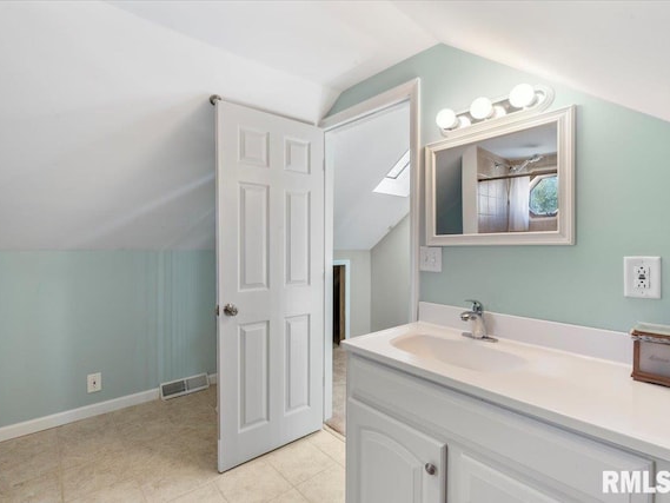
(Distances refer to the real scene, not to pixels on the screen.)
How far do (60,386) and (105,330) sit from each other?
43 cm

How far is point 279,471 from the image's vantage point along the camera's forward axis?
1.76m

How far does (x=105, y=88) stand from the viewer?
146cm

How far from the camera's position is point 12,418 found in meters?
1.98

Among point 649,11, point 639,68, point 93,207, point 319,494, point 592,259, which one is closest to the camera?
point 649,11

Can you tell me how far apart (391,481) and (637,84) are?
132 cm

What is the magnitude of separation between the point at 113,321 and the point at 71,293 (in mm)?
337

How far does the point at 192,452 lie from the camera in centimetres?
190

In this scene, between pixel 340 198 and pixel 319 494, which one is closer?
pixel 319 494

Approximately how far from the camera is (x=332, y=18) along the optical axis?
1386 millimetres

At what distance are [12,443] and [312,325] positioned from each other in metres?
1.99

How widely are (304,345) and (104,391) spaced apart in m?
1.59

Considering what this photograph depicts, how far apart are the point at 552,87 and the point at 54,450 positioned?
3.13 meters

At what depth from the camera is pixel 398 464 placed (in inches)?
42.9

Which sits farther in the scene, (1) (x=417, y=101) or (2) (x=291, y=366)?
(2) (x=291, y=366)

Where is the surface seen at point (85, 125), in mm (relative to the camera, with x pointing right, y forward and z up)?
(-1225, 1540, 618)

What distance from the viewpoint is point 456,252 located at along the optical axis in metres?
1.52

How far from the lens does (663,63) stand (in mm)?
640

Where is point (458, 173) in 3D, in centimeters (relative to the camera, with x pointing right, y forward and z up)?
(56, 150, 35)

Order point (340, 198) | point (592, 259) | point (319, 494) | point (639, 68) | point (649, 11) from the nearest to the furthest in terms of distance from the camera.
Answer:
point (649, 11)
point (639, 68)
point (592, 259)
point (319, 494)
point (340, 198)

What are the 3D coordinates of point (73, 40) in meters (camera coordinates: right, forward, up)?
(-1.07, 1.28, 0.86)

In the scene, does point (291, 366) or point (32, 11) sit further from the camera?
point (291, 366)

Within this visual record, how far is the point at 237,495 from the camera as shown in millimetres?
1573
